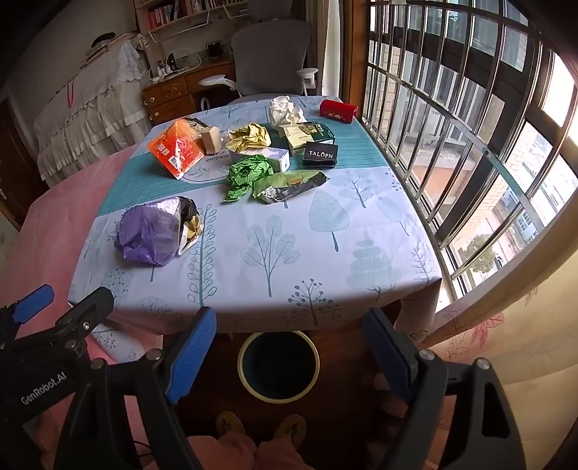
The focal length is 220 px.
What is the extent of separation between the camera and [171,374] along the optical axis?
0.200ft

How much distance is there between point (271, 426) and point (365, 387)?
0.40 m

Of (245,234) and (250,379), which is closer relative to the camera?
(245,234)

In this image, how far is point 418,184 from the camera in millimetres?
796

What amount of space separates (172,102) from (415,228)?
5.351 ft

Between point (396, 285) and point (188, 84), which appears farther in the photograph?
point (188, 84)

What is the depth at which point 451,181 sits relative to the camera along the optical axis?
52.0 cm

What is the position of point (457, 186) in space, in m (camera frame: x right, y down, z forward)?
(0.520, -0.194, 0.518)

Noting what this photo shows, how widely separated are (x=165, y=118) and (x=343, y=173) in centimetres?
154.4

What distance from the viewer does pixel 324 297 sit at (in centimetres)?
25.4

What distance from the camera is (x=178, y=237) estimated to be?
27.1 cm

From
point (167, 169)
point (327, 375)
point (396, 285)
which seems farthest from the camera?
point (327, 375)

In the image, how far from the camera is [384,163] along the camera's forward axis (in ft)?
1.24

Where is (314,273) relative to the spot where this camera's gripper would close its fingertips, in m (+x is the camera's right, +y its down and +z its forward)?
(0.029, -0.006, 0.138)

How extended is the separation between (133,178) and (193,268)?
351 mm

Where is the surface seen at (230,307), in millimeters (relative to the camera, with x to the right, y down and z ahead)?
(-72, 71, 255)

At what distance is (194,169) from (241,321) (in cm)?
32.1

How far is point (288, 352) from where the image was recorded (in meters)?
0.75

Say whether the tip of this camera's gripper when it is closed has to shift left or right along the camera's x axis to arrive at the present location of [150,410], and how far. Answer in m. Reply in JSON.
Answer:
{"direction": "left", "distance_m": 0.043}

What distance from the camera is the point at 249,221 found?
1.048 feet

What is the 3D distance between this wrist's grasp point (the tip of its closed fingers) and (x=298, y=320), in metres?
0.17

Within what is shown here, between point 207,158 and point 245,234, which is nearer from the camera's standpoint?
point 245,234

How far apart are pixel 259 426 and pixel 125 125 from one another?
6.320ft

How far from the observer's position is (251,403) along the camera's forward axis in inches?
27.61

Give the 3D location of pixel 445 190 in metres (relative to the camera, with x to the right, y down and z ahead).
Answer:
(0.500, -0.188, 0.562)

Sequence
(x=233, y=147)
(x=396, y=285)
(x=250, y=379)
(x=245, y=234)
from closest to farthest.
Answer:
(x=396, y=285) → (x=245, y=234) → (x=233, y=147) → (x=250, y=379)

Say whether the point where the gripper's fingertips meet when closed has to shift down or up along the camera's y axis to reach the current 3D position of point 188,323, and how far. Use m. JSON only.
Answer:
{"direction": "down", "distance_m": 0.067}
